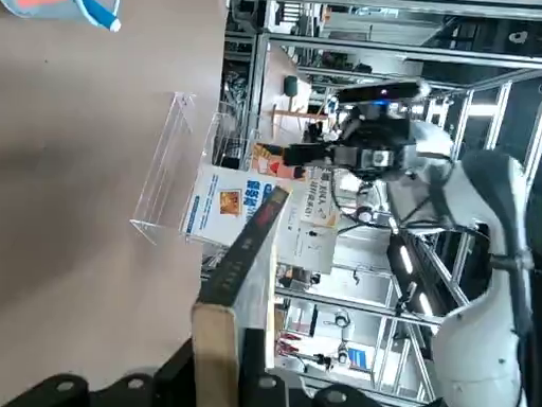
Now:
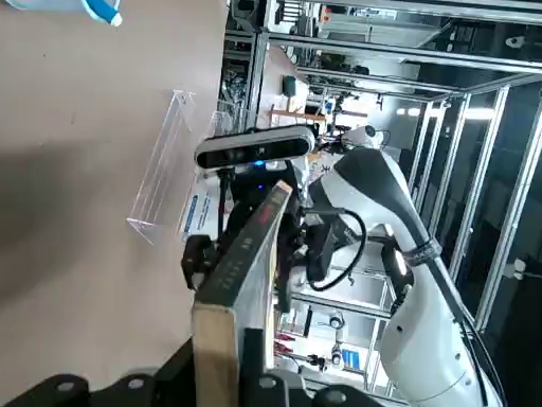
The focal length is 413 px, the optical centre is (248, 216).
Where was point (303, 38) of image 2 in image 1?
[304, 38]
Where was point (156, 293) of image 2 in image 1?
[160, 293]
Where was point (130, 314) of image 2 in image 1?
[135, 314]
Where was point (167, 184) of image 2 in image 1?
[170, 186]
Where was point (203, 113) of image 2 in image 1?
[204, 115]
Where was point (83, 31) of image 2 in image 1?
[83, 36]
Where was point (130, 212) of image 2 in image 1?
[133, 213]
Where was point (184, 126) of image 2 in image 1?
[185, 128]
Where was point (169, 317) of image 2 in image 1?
[174, 317]
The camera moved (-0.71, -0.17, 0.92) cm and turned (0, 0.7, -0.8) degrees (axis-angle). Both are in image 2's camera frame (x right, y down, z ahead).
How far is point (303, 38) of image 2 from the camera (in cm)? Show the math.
Same point in image 1: (304, 38)
Lens distortion: small
Corrected for the turn = (304, 38) rotated by (0, -0.7, 0.8) degrees = (301, 39)
Disparity in x = 301 − 303 = -2 px, too small to triangulate
Depth by eye ≈ 173.5 cm
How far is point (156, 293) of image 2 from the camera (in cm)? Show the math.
Same point in image 1: (160, 293)
Lens distortion: small
Corrected for the turn = (160, 293) rotated by (0, -0.7, 0.8) degrees = (154, 292)
Disparity in x = 154 − 156 = -2 px, too small to triangulate
Depth by eye ≈ 102.4 cm
